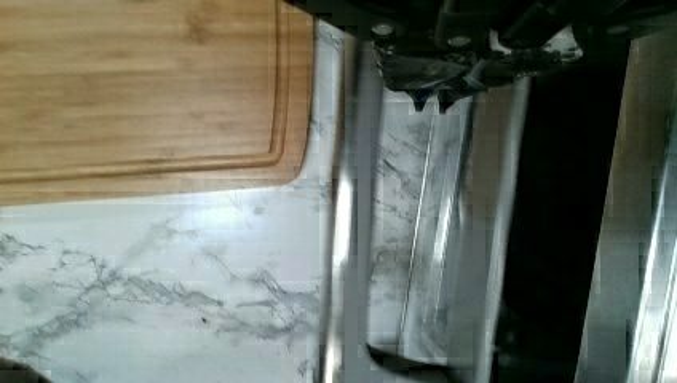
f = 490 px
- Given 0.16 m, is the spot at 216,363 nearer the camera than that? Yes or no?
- No
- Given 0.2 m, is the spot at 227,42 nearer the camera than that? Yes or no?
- No
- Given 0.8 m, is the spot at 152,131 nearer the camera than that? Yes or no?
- Yes
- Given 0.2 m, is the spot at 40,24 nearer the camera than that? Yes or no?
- No
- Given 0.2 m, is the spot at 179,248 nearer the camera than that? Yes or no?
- No
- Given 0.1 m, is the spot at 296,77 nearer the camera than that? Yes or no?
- No
